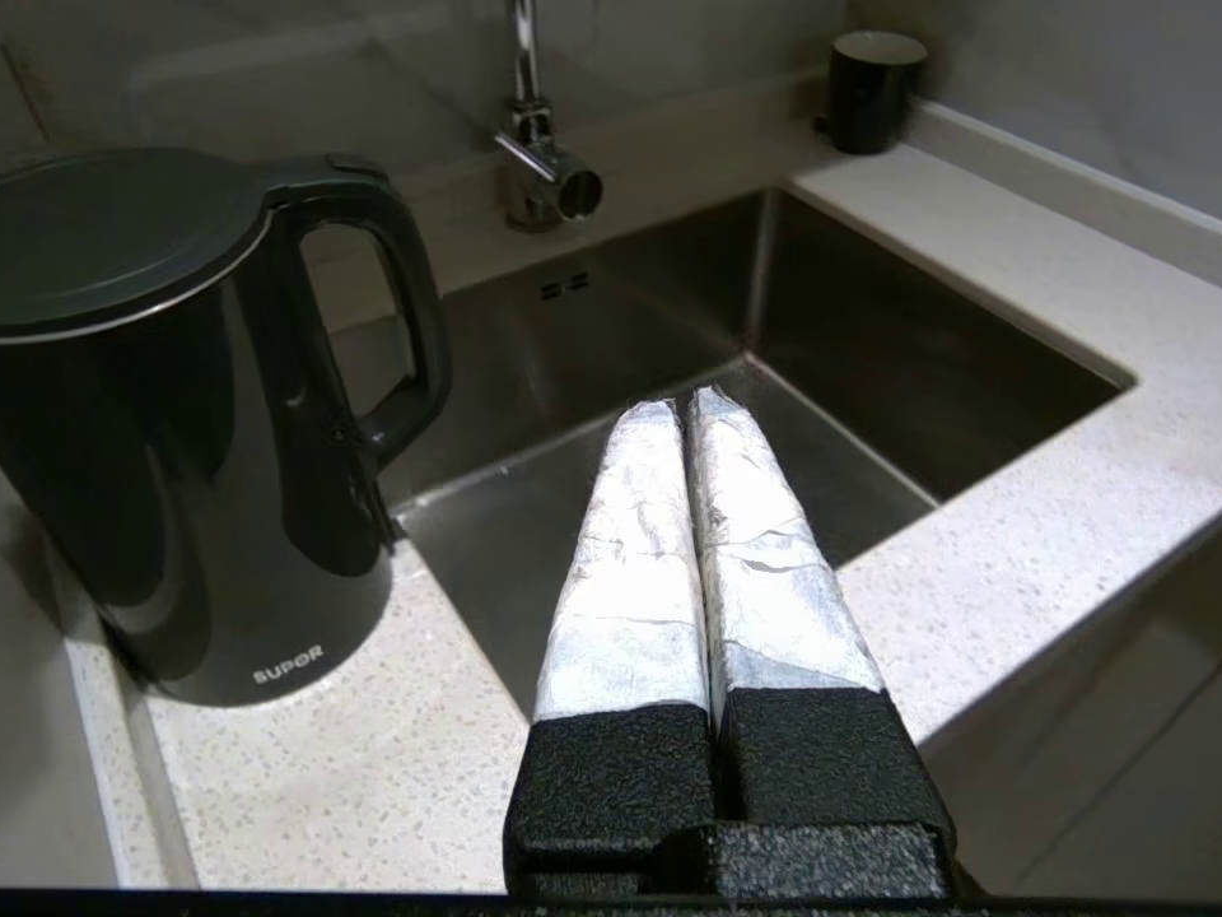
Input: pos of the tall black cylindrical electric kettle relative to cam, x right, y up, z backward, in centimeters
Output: (-16.8, 5.8, -26.5)
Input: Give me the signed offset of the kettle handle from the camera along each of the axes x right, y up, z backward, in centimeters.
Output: (-11.0, 11.0, -32.3)
